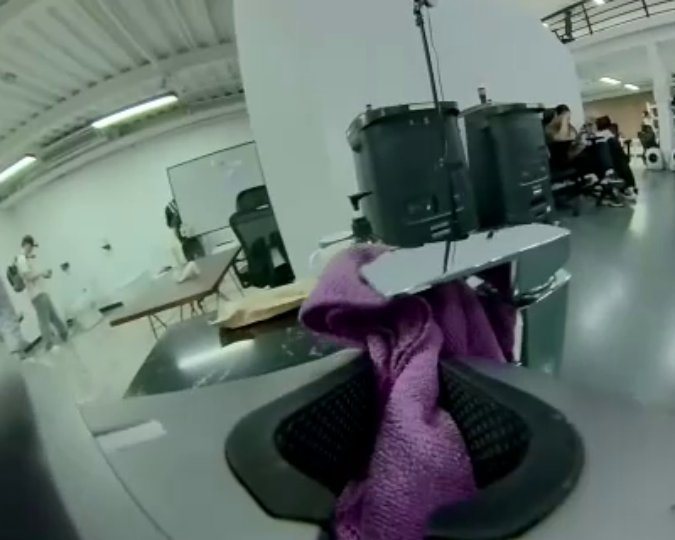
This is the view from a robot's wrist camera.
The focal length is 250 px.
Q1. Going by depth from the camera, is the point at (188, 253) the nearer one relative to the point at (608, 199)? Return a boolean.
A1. false

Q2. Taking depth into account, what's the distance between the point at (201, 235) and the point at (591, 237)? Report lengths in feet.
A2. It comes to 13.3 feet.

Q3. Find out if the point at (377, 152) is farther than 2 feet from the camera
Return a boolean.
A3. true

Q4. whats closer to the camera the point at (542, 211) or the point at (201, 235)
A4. The point at (542, 211), it seems.

